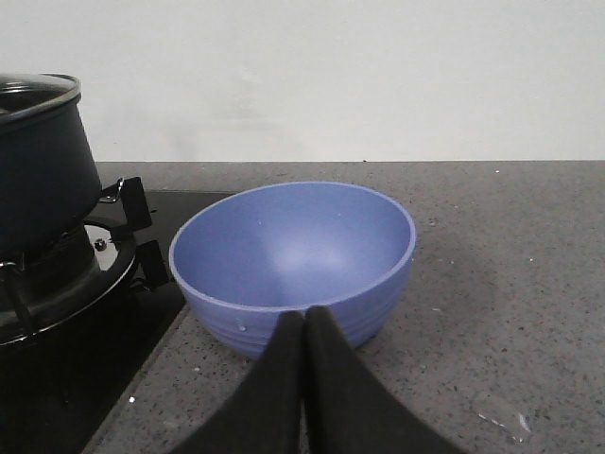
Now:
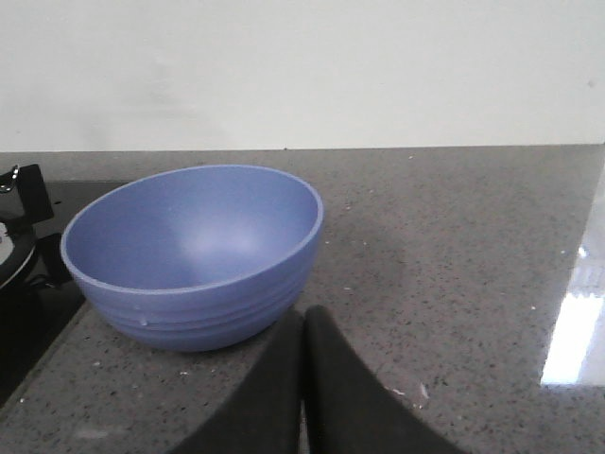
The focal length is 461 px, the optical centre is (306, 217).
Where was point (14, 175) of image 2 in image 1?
[119, 187]
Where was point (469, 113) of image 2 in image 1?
[562, 126]
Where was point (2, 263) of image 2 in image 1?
[109, 267]
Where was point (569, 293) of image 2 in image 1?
out of view
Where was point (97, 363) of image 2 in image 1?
[197, 369]
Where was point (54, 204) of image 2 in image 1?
[151, 213]
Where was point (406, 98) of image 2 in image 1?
[494, 110]
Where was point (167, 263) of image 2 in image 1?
[258, 275]
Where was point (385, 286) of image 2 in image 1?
[476, 308]
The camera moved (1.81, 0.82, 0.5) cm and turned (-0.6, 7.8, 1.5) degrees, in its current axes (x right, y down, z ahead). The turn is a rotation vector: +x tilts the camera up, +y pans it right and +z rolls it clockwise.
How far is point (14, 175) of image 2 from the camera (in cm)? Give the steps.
Match in image 1: (119, 187)
Lens distortion: small
Corrected for the turn = (119, 187) rotated by (0.6, -7.8, -1.5) degrees = (40, 186)
Shift in x = 40 - 14 = 26 px
Pixels from centre = 40 - 306 = -266 px
Depth = (focal length * move right - pixels from centre * move ahead) / shift = (461 * 1.81 - (-266) * 0.5) / 26 = (834.41 - (-133)) / 26 = 967.41 / 26 = 37.2 cm
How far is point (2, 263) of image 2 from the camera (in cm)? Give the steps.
Match in image 1: (109, 267)
Lens distortion: small
Corrected for the turn = (109, 267) rotated by (0.6, -7.8, -1.5) degrees = (31, 272)
Shift in x = 31 - 2 = 29 px
Pixels from centre = 31 - 306 = -275 px
Depth = (focal length * move right - pixels from centre * move ahead) / shift = (461 * 1.81 - (-275) * 0.5) / 29 = (834.41 - (-137.5)) / 29 = 971.91 / 29 = 33.5 cm
